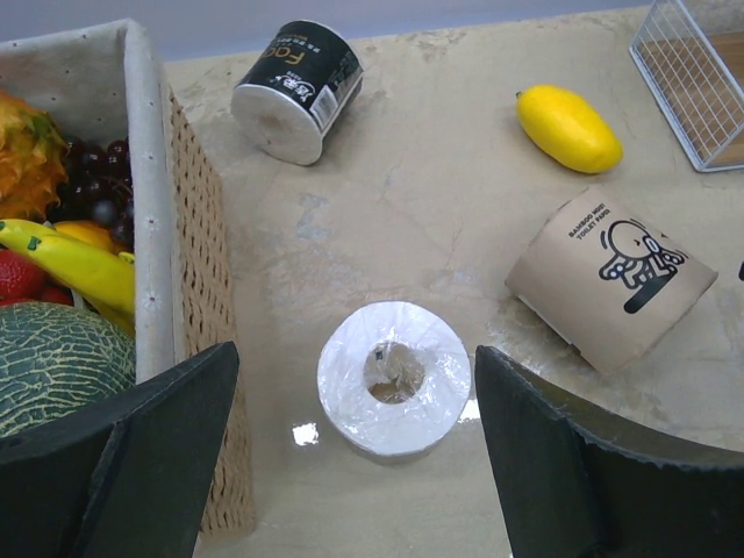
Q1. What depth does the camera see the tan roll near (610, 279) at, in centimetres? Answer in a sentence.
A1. From the viewpoint of this photo, the tan roll near (610, 279) is 32.2 cm away.

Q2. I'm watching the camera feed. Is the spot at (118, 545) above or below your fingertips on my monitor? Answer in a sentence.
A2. The spot at (118, 545) appears below the fingertips in the image.

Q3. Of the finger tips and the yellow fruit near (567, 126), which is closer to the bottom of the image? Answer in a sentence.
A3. The finger tips are closer to the bottom edge than the yellow fruit near (567, 126).

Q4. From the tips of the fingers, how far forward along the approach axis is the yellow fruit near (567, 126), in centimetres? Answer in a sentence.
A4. Along the tool axis, the yellow fruit near (567, 126) sits beyond the tool tip by 32.9 cm.

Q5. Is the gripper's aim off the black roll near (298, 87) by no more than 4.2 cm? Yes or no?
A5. No

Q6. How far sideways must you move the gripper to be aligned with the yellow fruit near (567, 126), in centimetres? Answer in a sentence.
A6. The side offset from the fingertips to the yellow fruit near (567, 126) works out to 19.6 cm right.

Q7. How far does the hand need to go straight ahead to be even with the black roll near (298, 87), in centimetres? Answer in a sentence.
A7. Projected onto the approach axis, the distance from the fingertips to the black roll near (298, 87) comes to 33.0 cm.

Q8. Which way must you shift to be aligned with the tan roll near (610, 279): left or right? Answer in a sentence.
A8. To line up with the tan roll near (610, 279), the gripper must shift right.

